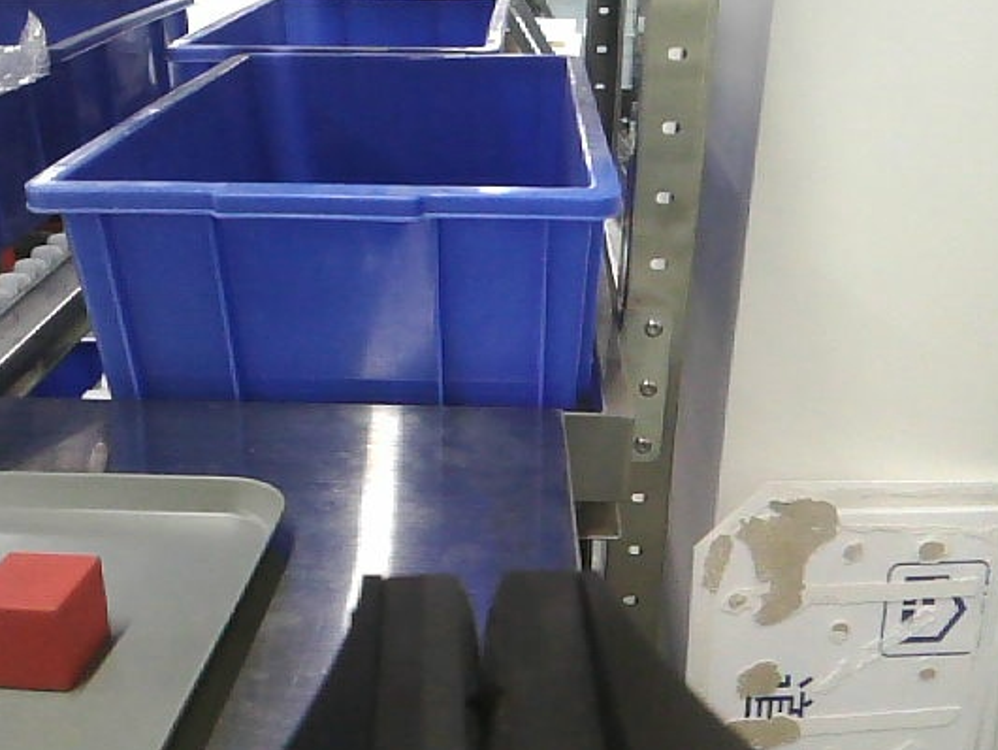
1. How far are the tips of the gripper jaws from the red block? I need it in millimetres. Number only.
257
